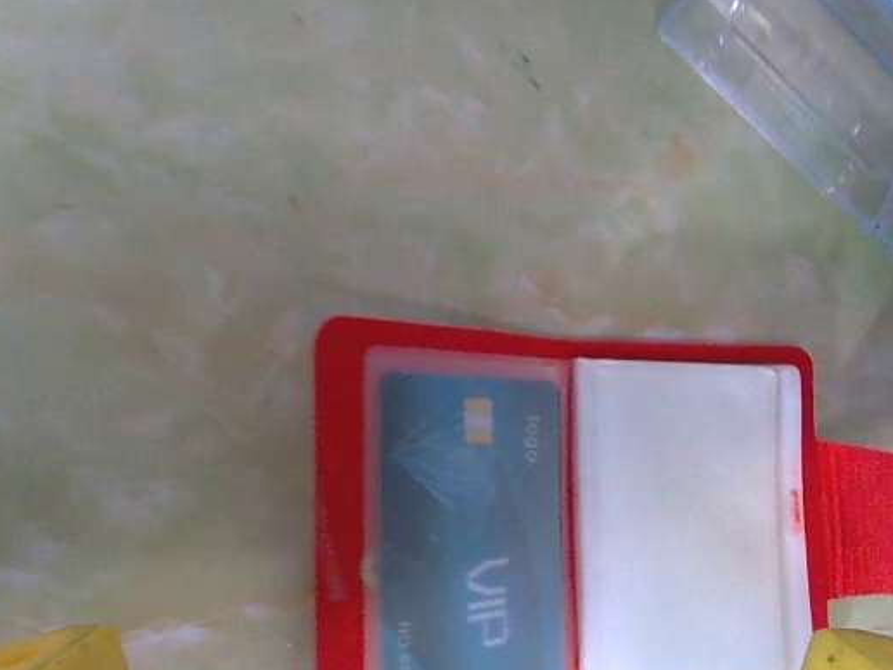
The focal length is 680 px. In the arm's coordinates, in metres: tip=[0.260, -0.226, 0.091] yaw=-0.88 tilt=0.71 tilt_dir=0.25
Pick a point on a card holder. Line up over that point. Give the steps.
Card holder: pixel (582, 537)
Spot straight below the gripper: (377, 575)
Error right in the picture ≈ 0.058 m
Error up in the picture ≈ 0.006 m
Picture right, in the arm's axes = (cos(yaw), sin(yaw)) = (cos(-0.88), sin(-0.88)) = (0.637, -0.771)
Picture up, in the arm's axes = (-sin(yaw), cos(yaw)) = (0.771, 0.637)
Move = error right · picture right + error up · picture up = 0.058 · (0.637, -0.771) + 0.006 · (0.771, 0.637) = (0.042, -0.041) m
Goal = tip + move = (0.260, -0.226) + (0.042, -0.041) = (0.302, -0.267) m
Length of the move = √(0.042² + (-0.041)²) = 0.059 m
Lined up already (within 0.02 m)? 0.059 ≥ 0.02, so no
